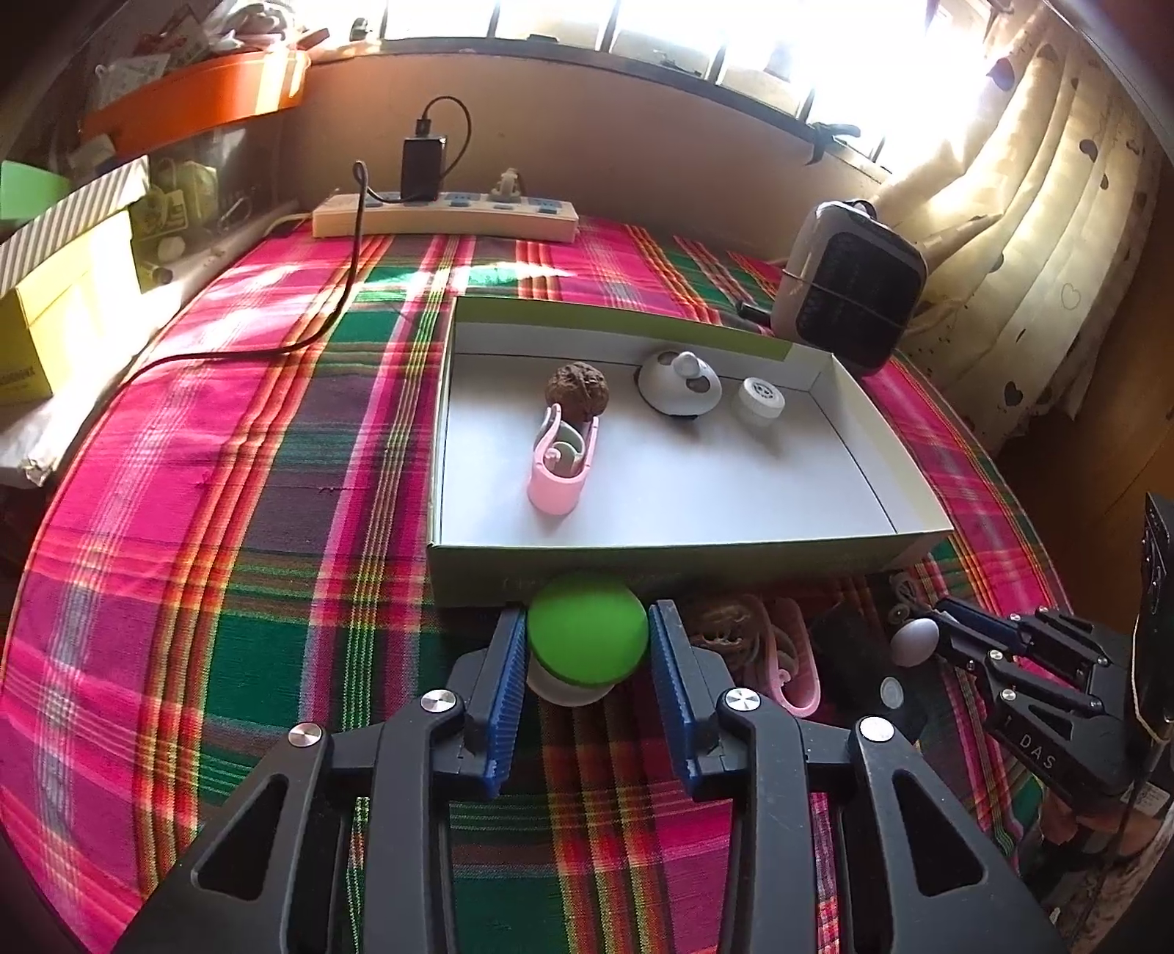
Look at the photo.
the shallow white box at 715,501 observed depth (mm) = 196
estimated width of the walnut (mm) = 28
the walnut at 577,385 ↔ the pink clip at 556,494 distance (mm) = 56
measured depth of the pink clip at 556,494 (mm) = 162
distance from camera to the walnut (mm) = 191
